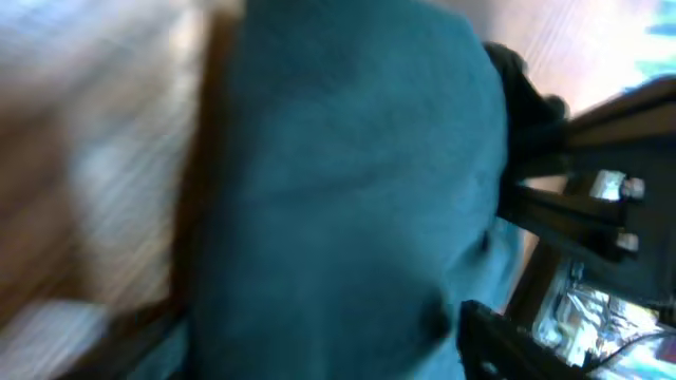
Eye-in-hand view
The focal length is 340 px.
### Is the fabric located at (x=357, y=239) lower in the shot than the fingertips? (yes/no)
No

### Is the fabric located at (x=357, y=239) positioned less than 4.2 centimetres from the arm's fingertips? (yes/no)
Yes

